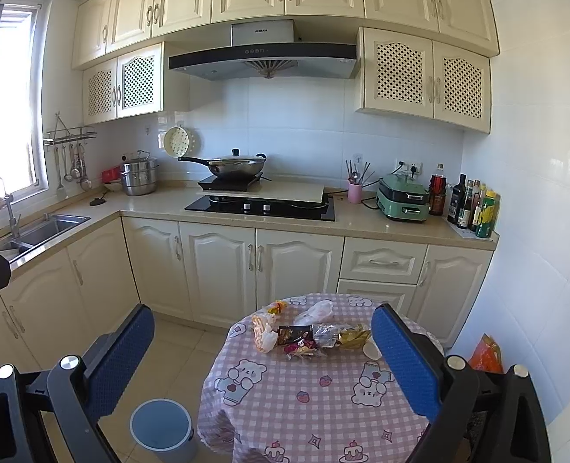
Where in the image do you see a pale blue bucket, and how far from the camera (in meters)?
(162, 431), 0.826 meters

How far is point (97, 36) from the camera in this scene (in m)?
1.051

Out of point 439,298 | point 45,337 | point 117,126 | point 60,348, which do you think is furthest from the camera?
point 117,126

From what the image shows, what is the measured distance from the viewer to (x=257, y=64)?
114.8 centimetres

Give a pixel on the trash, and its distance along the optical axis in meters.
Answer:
[306, 334], 0.620 meters

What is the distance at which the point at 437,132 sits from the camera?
1.418m

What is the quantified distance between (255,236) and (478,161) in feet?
4.387

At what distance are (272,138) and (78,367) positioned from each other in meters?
1.669

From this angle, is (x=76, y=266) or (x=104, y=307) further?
(x=104, y=307)

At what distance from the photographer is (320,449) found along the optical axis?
364mm

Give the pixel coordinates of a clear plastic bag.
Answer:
(314, 312)

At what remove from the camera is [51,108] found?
42.96 inches

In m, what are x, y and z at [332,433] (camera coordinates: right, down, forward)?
(0.099, 0.380, 0.397)

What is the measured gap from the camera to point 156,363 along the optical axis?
1.261 m

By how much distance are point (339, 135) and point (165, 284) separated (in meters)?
1.377

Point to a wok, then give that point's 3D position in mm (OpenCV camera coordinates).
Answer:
(236, 166), at (-249, -341, 1355)

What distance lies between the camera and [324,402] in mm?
469

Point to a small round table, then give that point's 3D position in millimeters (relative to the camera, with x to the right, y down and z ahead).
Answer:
(306, 408), at (50, 355, 453)

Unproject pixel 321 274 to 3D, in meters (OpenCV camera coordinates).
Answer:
(0.174, 0.201, 1.253)

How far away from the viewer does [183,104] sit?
1522 millimetres

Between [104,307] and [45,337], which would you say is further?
[104,307]

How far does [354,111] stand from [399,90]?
0.396 metres
